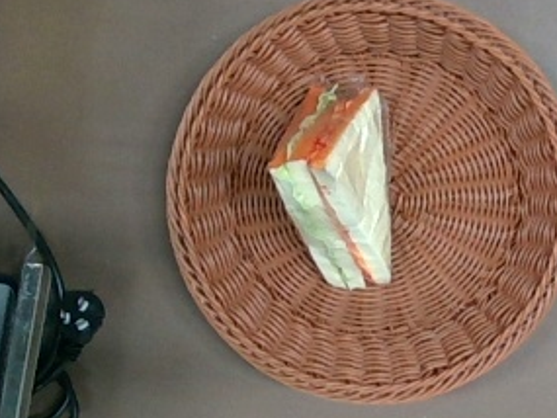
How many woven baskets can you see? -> There is one woven basket.
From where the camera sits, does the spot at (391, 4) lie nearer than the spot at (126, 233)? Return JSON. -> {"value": true}
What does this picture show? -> A wrapped, wedge-shaped sandwich lies in a round brown woven basket on a grayish-brown surface, with a black plug and cable off to the left.
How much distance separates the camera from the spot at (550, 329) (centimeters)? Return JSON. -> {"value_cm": 56.8}
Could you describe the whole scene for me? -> Seen from above, a round brown wicker basket sits on a plain grayish-brown surface and holds a triangular sandwich in clear wrapping, with green and orange-red showing at its edges. At the lower left there is a black power plug with its cable, next to a metallic edge of something partly out of view.
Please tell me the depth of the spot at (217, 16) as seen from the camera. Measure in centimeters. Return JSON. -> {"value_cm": 58.7}
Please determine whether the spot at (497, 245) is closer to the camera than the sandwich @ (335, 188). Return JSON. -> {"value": false}
